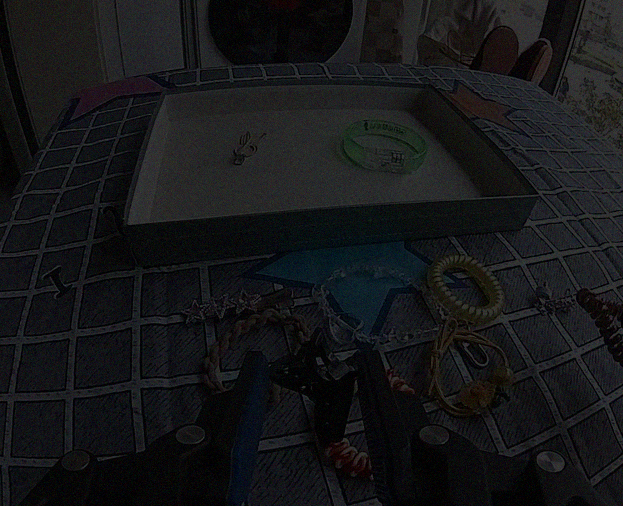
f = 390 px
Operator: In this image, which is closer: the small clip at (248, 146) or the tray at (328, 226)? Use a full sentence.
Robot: Weighing the small clip at (248, 146) against the tray at (328, 226) for camera distance, the nearer is the tray.
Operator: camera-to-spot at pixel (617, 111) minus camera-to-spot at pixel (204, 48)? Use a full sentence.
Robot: From the viewpoint, the spot at pixel (617, 111) is farther than the spot at pixel (204, 48) by approximately 195.3 centimeters.
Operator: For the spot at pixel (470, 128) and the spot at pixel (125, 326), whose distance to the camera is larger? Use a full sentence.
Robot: Of the spot at pixel (470, 128) and the spot at pixel (125, 326), the one farther from the camera is the spot at pixel (470, 128).
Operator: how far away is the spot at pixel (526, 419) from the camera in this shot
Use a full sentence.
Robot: The camera is separated from the spot at pixel (526, 419) by 17.1 centimeters.
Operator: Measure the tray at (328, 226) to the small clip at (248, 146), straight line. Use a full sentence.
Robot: A string stretched from the tray at (328, 226) to the small clip at (248, 146) would measure 13.5 centimeters.
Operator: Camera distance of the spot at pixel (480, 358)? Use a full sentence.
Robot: Measured from the camera, the spot at pixel (480, 358) is 20.0 centimeters away.
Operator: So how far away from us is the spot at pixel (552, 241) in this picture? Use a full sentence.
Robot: Along the camera's viewing axis, the spot at pixel (552, 241) is 27.3 centimeters out.
